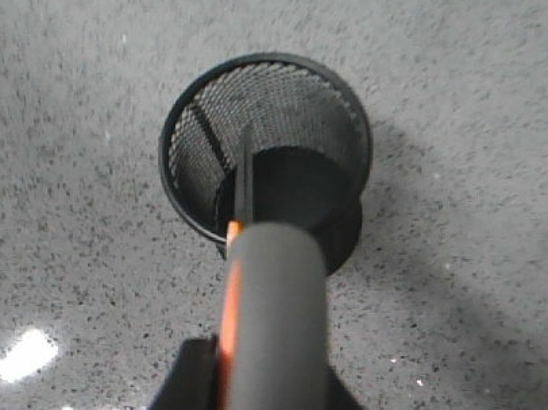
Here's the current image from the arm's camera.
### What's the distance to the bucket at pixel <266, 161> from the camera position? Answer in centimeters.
36 centimeters

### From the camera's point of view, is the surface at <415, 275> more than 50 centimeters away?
no

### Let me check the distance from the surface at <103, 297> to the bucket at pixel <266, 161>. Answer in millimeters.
117 millimeters

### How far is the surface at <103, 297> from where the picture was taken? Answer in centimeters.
36 centimeters

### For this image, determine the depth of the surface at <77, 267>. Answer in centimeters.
37 centimeters

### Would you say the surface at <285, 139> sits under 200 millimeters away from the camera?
no

